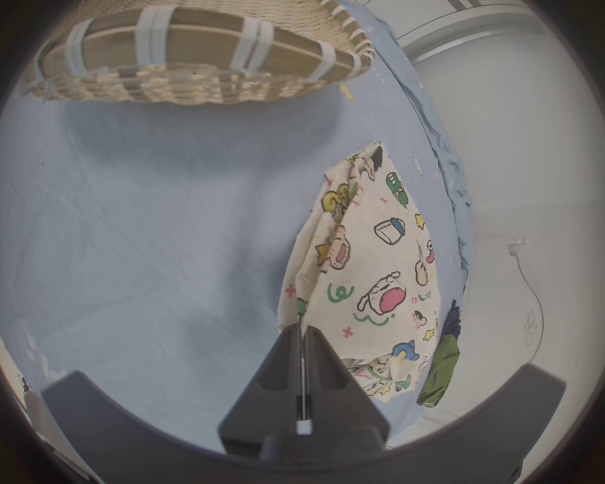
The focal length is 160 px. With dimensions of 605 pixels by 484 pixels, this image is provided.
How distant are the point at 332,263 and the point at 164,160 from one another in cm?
12.1

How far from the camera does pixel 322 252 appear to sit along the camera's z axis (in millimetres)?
111

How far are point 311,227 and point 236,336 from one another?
89 mm

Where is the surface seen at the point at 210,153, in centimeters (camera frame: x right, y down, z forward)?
(-5.6, -5.4, 8.4)

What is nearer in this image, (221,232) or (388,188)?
(221,232)

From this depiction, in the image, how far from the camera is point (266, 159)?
104mm

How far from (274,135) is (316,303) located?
122 mm

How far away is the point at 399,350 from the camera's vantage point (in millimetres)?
117

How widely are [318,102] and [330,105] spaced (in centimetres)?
1.8

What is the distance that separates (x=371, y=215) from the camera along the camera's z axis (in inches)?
5.11

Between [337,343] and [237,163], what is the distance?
0.133m

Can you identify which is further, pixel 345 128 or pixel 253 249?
pixel 345 128

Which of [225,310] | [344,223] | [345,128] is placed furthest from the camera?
[345,128]

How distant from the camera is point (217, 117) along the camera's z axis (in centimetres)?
8.4

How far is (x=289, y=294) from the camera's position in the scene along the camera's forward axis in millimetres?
102

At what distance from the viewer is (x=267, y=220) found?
0.342 ft

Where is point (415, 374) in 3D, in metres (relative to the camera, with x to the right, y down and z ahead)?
(0.157, 0.184, 0.157)

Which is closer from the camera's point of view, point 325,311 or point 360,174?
point 325,311

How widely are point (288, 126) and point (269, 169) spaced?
0.147ft

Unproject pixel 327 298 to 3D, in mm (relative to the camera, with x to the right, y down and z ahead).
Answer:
(16, 36, 101)

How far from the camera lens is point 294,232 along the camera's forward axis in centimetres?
11.5

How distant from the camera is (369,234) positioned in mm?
124

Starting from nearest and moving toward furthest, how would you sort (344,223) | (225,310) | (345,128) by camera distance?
(225,310) < (344,223) < (345,128)
